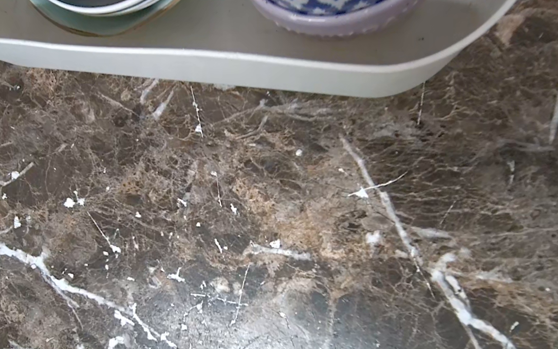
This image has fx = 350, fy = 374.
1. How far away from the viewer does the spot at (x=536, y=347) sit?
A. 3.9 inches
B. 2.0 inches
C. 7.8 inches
C
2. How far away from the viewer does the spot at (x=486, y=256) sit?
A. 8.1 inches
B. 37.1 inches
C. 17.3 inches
A
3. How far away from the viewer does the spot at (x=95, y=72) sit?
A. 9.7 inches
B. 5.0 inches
A
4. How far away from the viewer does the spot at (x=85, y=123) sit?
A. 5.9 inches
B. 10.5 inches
B
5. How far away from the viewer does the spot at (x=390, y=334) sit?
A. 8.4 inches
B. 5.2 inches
A
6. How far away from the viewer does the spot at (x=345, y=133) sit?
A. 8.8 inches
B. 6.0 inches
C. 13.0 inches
A
